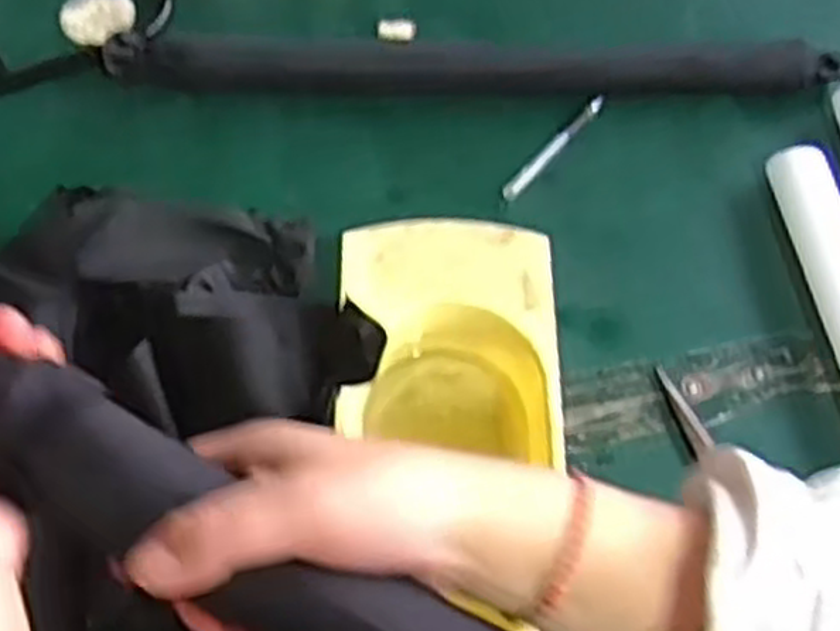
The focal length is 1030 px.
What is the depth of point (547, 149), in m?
0.865
